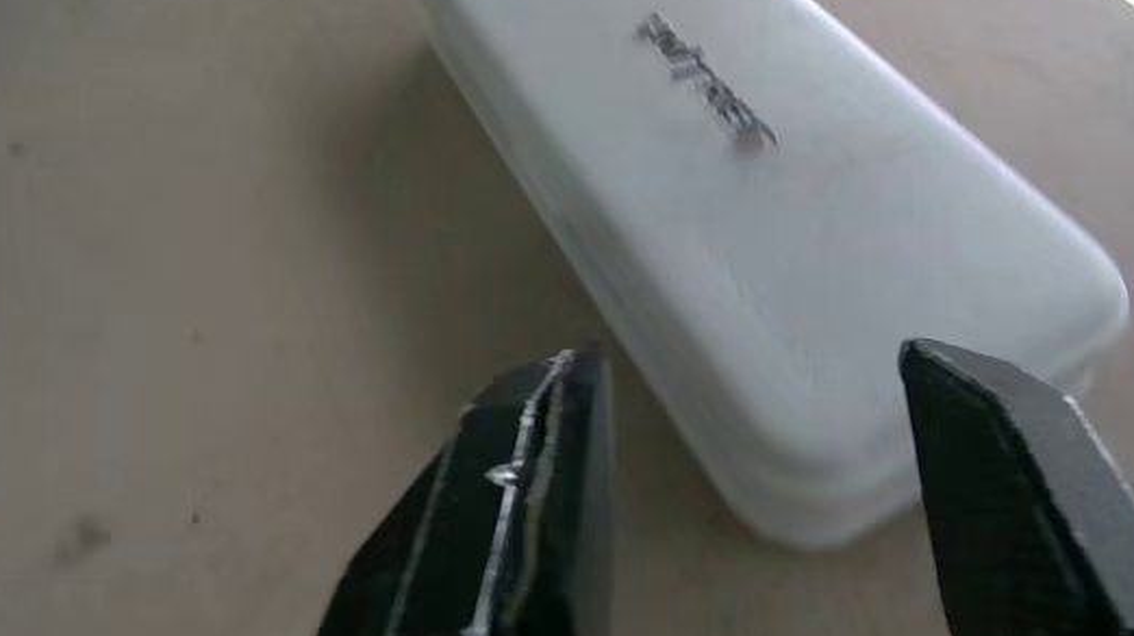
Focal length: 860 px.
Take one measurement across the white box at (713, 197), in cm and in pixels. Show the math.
Physical size: about 8.4 cm
Edges: (583, 285), (899, 74)
Size in pixels = sqrt((899 - 583)^2 + (285 - 74)^2) = 380 px
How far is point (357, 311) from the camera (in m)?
0.19
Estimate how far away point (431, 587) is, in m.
0.06
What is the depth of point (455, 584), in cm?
5.9
